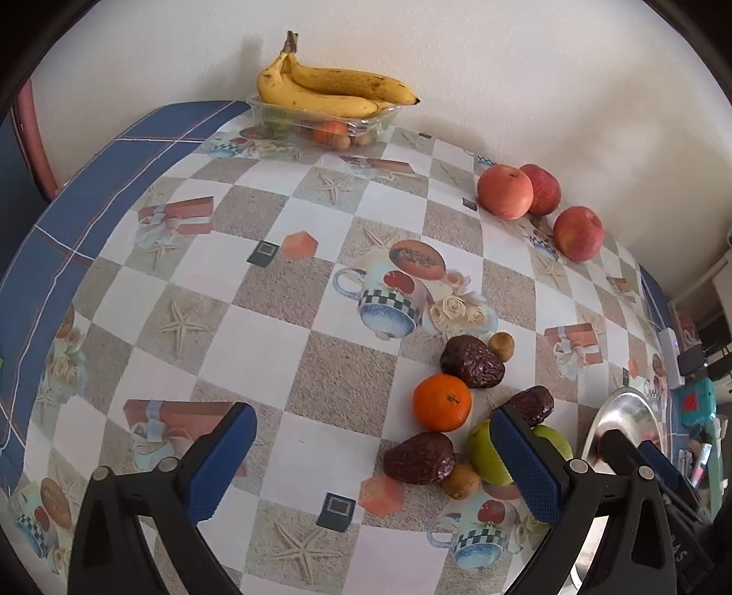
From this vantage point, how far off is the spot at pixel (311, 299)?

about 20.9 cm

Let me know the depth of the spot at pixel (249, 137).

about 29.4 cm

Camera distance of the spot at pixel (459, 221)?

about 27.8 cm

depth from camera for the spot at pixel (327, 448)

about 16.6 cm

